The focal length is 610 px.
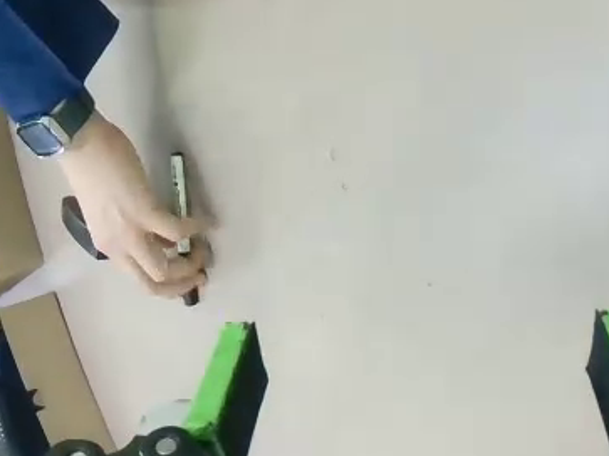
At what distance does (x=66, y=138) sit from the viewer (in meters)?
0.457

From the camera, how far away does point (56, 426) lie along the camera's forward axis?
27.06 inches

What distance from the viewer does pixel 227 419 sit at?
11.7cm

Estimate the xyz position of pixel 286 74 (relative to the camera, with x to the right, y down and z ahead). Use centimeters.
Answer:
(-1.5, -11.1, 42.8)

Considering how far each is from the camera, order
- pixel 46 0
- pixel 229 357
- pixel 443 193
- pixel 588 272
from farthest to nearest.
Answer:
pixel 46 0, pixel 443 193, pixel 588 272, pixel 229 357

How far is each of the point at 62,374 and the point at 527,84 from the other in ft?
2.139

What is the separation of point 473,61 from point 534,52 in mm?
38

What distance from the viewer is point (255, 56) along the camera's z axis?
444mm

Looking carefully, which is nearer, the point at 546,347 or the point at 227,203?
the point at 546,347

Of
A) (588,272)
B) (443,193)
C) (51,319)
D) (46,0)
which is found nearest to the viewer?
(588,272)

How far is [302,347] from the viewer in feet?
1.548

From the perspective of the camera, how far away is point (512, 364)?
35.7 cm

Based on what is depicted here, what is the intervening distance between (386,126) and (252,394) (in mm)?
275

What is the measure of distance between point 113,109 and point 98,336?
275 millimetres

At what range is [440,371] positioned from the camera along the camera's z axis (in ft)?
1.291

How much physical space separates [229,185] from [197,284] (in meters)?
0.098

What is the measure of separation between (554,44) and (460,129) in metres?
0.078

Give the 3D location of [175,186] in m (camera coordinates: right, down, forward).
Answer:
(-0.115, -0.035, 0.526)

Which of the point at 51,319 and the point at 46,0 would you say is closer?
the point at 46,0

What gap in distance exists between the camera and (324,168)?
421mm

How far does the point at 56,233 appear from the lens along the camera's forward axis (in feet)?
2.341

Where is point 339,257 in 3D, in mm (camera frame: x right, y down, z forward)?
(25, 21, 428)
